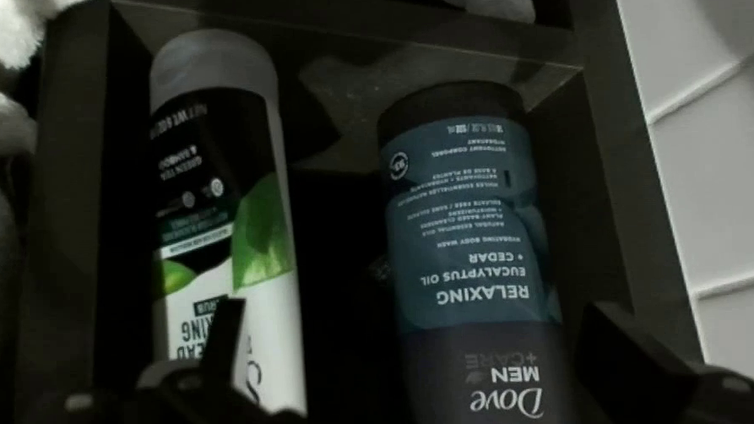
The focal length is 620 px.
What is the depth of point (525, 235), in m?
0.233
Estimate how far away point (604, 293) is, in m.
0.236
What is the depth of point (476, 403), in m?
0.216
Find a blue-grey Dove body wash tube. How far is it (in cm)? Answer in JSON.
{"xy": [477, 285], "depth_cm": 22.5}
